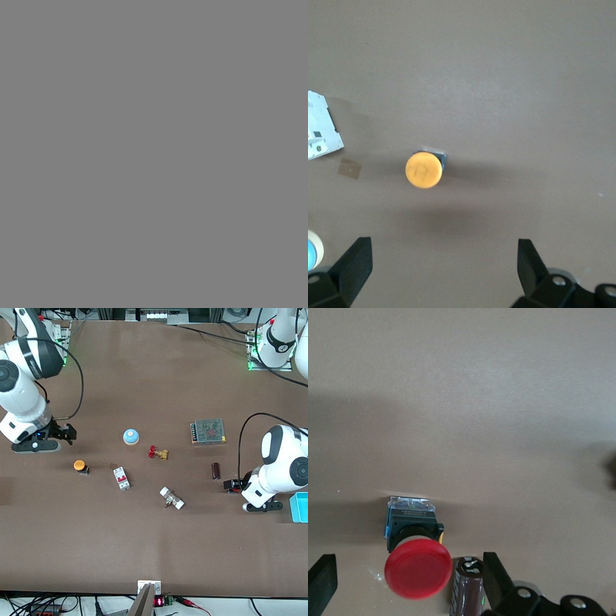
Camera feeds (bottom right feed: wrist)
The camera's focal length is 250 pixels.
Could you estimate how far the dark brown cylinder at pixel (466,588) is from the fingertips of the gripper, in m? ~0.08 m
